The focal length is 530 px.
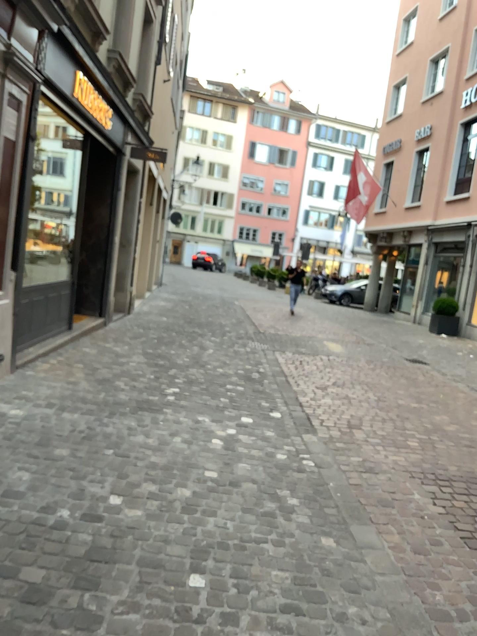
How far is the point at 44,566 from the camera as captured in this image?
215cm

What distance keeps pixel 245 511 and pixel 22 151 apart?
3490 millimetres

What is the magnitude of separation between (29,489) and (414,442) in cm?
318

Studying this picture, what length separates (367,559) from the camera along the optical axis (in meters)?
2.61

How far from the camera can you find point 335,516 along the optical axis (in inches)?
119

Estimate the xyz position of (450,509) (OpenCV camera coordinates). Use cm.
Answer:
(130, 122, 328)

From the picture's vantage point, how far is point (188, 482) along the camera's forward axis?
3.16 meters

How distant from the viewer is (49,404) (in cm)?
412

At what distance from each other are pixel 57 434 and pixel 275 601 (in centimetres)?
196

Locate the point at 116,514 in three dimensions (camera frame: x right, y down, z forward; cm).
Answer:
(-60, 101, 265)

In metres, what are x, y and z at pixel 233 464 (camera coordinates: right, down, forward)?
(-0.03, 1.02, 3.56)

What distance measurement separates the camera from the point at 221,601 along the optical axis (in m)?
2.11

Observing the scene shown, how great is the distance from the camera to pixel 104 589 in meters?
2.06

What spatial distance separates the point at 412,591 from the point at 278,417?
253 cm

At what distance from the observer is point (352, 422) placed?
4.93m

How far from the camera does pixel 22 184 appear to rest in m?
4.62
